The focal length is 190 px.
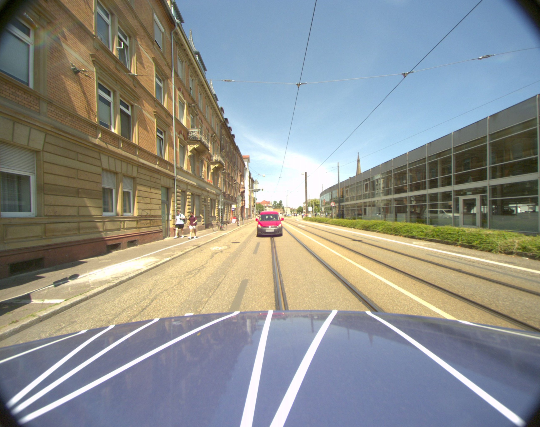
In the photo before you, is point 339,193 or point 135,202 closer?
point 135,202

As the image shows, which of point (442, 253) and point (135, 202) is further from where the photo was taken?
point (135, 202)

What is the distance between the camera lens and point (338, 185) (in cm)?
3653

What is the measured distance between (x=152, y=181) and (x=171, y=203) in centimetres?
233

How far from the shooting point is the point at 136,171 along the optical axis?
30.8ft

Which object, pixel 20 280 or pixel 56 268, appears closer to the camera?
pixel 20 280

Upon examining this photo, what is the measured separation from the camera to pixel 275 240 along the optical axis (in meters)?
11.8

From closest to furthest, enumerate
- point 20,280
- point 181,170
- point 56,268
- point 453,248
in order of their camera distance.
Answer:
point 20,280 < point 56,268 < point 453,248 < point 181,170

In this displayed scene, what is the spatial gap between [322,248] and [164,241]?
374 inches

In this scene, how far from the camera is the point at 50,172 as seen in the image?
569 centimetres

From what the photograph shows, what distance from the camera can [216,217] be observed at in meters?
23.6

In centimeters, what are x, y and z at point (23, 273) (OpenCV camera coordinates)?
(-680, 159, 522)

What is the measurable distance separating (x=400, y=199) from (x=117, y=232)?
26169 millimetres

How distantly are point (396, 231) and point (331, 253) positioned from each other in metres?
7.65

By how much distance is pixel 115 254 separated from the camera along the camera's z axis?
7922mm

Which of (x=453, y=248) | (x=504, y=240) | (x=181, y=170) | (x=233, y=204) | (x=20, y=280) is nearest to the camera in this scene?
(x=20, y=280)

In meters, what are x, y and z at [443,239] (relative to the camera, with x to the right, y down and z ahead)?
(8.33, 1.14, 9.17)

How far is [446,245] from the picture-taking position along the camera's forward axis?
8741mm

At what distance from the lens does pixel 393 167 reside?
66.0 ft

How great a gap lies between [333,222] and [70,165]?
2387 centimetres

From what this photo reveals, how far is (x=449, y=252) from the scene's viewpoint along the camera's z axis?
7.81m

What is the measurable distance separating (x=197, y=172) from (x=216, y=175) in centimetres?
617

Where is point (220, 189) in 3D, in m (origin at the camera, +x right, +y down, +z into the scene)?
(-6.75, -3.49, 25.38)
